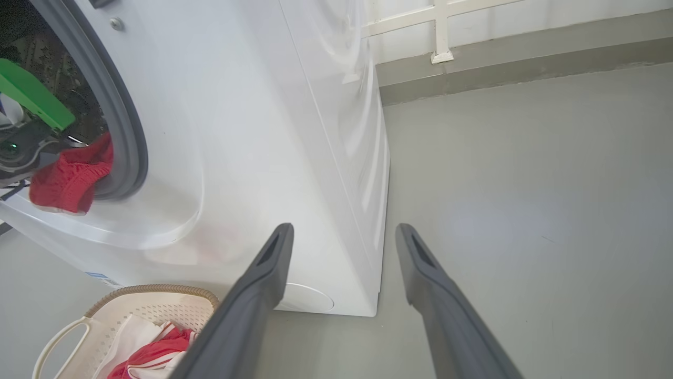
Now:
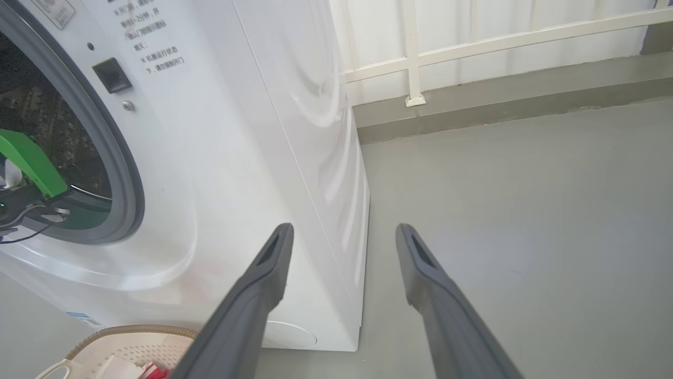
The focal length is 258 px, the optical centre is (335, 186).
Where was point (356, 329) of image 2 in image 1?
[375, 295]
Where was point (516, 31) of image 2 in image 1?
out of view
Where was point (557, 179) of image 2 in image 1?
[600, 141]
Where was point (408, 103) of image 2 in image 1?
[434, 59]
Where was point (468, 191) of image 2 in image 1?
[499, 155]
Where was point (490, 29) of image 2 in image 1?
out of view
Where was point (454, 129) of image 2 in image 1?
[484, 88]
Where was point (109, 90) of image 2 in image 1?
[94, 5]
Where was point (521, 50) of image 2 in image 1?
out of view
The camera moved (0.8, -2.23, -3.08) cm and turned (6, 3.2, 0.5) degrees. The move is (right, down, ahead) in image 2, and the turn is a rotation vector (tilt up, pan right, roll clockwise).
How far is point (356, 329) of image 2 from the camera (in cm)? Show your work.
Same point in image 1: (375, 295)
Lens distortion: small
With the camera's turn undone = (375, 295) rotated by (-6, -3.2, -0.5) degrees = (363, 327)
Disparity in x = 363 - 356 = 7 px, too small to triangulate
Estimated depth ≈ 37.3 cm
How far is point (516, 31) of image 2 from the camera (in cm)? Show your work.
Same point in image 1: out of view, so can't triangulate
Estimated depth ≈ 71.6 cm
